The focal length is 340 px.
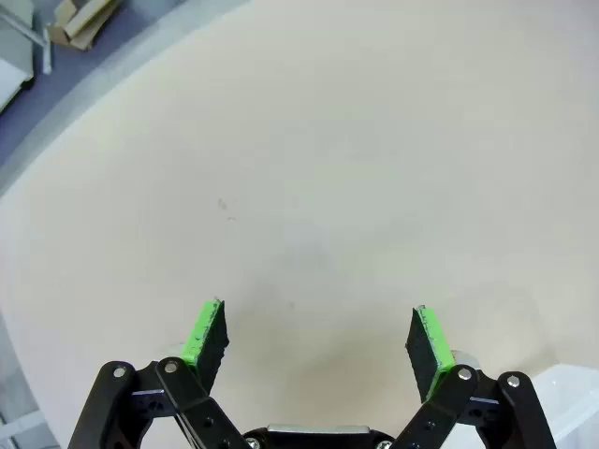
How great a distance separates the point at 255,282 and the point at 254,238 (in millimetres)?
33

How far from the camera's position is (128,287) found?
10.29 inches

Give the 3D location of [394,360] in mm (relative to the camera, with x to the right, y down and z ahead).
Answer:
(68, 95, 226)

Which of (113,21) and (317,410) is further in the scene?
(113,21)

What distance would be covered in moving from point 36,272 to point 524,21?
55.8 cm

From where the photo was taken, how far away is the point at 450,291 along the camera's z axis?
225 mm

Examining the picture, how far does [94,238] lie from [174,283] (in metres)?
0.097

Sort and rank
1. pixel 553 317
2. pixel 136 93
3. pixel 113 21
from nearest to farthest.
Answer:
pixel 553 317, pixel 136 93, pixel 113 21

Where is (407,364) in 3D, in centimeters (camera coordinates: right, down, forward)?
(7.8, 9.8, 22.4)

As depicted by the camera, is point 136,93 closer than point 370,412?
No

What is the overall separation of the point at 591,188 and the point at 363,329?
0.761ft

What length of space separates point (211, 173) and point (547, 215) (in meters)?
0.271

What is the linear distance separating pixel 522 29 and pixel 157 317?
0.423m

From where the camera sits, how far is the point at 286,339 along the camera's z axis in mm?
239

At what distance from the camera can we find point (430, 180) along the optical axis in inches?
9.26

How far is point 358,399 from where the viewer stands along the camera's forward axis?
227mm

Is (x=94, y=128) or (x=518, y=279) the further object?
(x=94, y=128)

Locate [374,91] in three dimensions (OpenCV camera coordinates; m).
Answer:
(0.059, -0.109, 0.248)

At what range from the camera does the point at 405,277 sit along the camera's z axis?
23.1 cm

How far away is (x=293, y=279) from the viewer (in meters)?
0.243

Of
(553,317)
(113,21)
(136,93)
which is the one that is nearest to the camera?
(553,317)

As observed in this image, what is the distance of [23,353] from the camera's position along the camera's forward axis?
0.277 meters

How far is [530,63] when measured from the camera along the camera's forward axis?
23.1 centimetres
